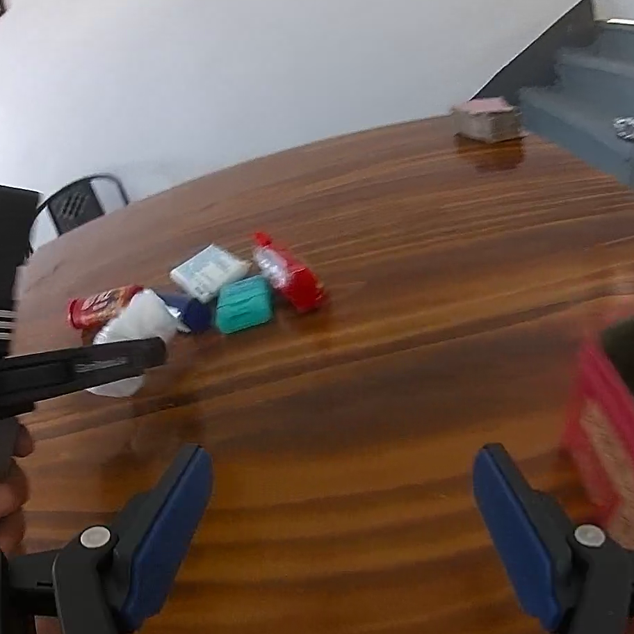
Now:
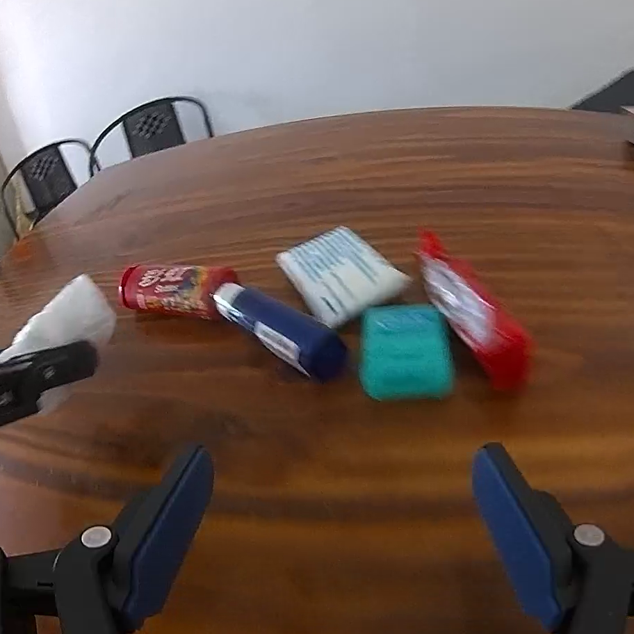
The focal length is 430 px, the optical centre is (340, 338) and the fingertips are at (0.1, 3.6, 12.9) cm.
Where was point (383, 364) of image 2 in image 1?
[226, 310]
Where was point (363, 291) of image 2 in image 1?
[219, 277]
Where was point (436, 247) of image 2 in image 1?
[266, 240]
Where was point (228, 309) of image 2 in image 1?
[138, 307]
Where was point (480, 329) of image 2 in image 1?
[280, 275]
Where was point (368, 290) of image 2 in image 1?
[222, 276]
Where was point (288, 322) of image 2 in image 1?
[171, 301]
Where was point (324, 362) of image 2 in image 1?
[195, 321]
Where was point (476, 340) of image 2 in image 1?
[281, 283]
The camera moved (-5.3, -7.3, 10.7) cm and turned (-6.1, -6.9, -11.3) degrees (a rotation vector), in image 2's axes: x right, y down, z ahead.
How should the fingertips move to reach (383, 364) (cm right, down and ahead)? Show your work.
Same point in image 1: (226, 310)
Lens distortion: small
With the camera's turn undone = (226, 310) rotated by (6.1, 6.9, 11.3) degrees = (290, 248)
Disparity in y = 248 - 364 = -116 px
Pixels from centre = 248 - 338 = -90 px
Depth = (focal length · move down - pixels from centre · move ahead) / disparity = (430 · (-7.3) - (-90) · 10.7) / (-116) = (-3139 - (-963)) / (-116) = -2176 / (-116) = 18.8 cm
Right of the camera = (x - centre x) · depth / focal length = (383 - 340) · 18.8 / 430 = 1.9 cm
Down from the camera = (y - centre y) · depth / focal length = (364 - 338) · 18.8 / 430 = 1.1 cm
Offset = (right, down, depth) - fingertips = (1.9, 1.1, 18.8) - (0.1, 3.6, 12.9) = (1.8, -2.5, 5.9) cm
Is that point where the fingertips would close? no
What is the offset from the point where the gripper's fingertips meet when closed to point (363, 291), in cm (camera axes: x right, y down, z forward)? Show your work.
Same point in image 1: (219, 277)
Lens distortion: small
With the camera's turn undone = (219, 277) rotated by (6.1, 6.9, 11.3) degrees = (289, 214)
Disparity in y = 214 - 291 = -77 px
Pixels from centre = 214 - 338 = -124 px
Depth = (focal length · move down - pixels from centre · move ahead) / disparity = (430 · (-7.3) - (-124) · 10.7) / (-77) = (-3139 - (-1326.8)) / (-77) = -1812.2 / (-77) = 23.5 cm
Right of the camera = (x - centre x) · depth / focal length = (363 - 340) · 23.5 / 430 = 1.3 cm
Down from the camera = (y - centre y) · depth / focal length = (291 - 338) · 23.5 / 430 = -2.6 cm
Offset = (right, down, depth) - fingertips = (1.3, -2.6, 23.5) - (0.1, 3.6, 12.9) = (1.2, -6.2, 10.6) cm
Is that point where the fingertips would close? no
